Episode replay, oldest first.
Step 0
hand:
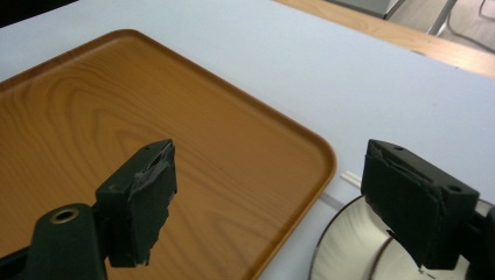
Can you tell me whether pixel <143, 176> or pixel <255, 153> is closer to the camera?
pixel <143, 176>

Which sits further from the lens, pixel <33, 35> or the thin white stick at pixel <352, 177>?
pixel <33, 35>

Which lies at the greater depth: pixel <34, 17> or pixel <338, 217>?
pixel <34, 17>

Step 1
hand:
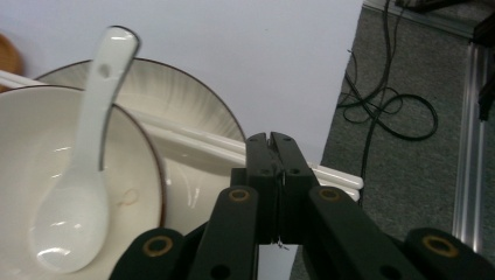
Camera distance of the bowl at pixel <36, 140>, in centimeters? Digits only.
14.7

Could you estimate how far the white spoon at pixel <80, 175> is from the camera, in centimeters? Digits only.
13.1

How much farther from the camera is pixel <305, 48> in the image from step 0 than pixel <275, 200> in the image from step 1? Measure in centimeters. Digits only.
28.1

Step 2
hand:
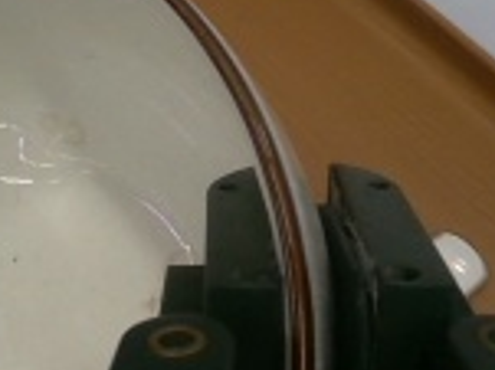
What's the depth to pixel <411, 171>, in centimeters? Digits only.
20.7

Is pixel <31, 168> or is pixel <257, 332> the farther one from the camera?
pixel <31, 168>

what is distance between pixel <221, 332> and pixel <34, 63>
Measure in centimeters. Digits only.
9.9

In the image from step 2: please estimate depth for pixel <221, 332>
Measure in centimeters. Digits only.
7.1

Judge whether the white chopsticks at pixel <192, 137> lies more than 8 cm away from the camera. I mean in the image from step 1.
Yep.

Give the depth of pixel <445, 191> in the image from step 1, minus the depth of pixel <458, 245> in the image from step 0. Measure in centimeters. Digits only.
83.4

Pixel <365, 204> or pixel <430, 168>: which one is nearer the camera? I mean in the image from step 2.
pixel <365, 204>

